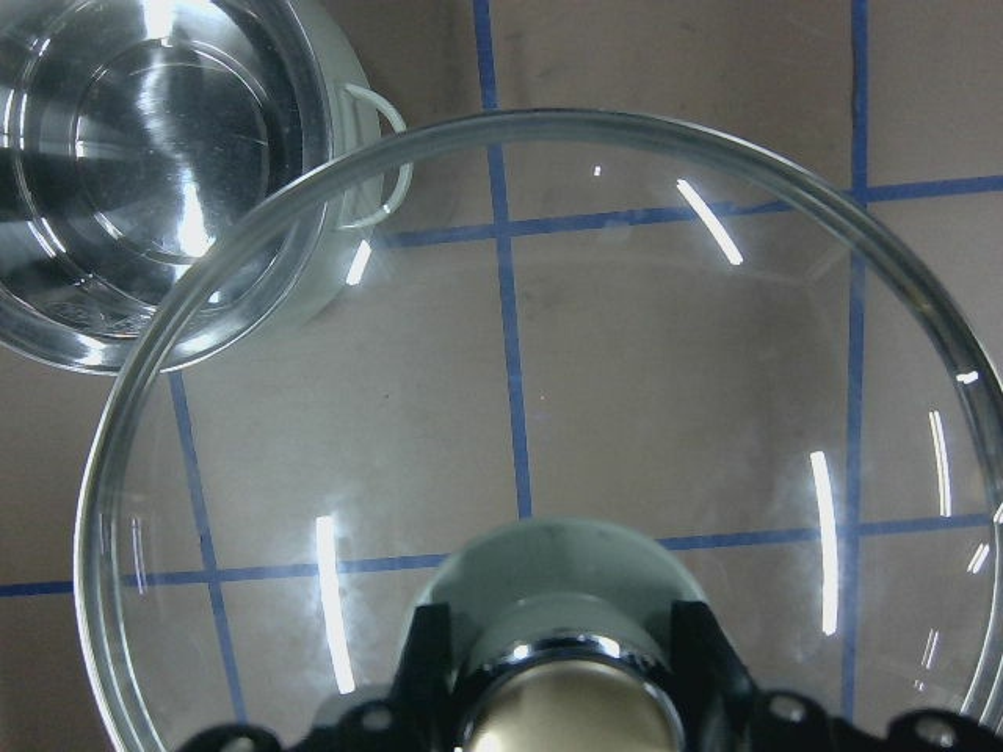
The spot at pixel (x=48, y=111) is 0.047m above the tabletop.
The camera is 0.499m above the tabletop.
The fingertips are 0.355m off the tabletop.
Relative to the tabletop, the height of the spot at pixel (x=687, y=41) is 0.000m.
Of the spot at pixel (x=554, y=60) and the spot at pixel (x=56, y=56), the spot at pixel (x=56, y=56) is higher.
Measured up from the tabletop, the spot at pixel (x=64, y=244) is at 0.055m.
